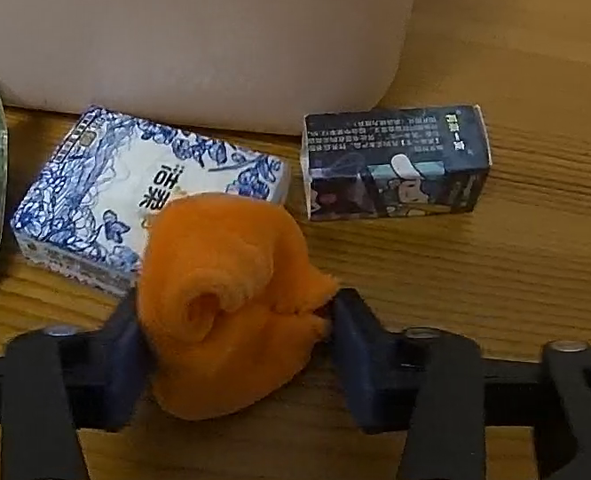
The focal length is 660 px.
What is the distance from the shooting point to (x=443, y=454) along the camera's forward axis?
7.1 cm

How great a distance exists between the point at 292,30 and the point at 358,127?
3.6cm

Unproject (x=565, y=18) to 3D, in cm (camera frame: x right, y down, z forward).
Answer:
(11.1, -8.6, 24.1)

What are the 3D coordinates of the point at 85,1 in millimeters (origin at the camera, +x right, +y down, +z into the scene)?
(-52, -59, 151)

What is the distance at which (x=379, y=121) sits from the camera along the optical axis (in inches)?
7.07

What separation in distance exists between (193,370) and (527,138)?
134 millimetres

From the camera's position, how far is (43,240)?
0.532 feet

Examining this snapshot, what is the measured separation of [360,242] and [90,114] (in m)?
0.086

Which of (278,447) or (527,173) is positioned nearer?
(278,447)

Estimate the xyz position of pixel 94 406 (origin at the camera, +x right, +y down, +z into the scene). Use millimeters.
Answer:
(-31, 27, 99)

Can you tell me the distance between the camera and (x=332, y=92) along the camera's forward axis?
17.9 cm

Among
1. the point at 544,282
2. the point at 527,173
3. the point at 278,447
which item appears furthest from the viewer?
the point at 527,173

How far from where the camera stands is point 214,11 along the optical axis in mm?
151

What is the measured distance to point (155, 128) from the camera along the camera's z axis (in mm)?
179

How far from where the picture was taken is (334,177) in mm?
171

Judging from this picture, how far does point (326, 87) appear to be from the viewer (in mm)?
176

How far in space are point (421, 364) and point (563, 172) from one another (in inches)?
4.84

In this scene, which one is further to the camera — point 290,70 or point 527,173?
point 527,173

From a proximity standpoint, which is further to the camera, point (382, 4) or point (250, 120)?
point (250, 120)

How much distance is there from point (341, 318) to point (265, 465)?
46 millimetres

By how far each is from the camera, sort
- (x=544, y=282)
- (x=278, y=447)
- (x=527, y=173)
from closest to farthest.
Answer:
(x=278, y=447), (x=544, y=282), (x=527, y=173)

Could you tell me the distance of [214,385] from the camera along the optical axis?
5.66 inches

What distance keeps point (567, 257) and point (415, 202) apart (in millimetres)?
50
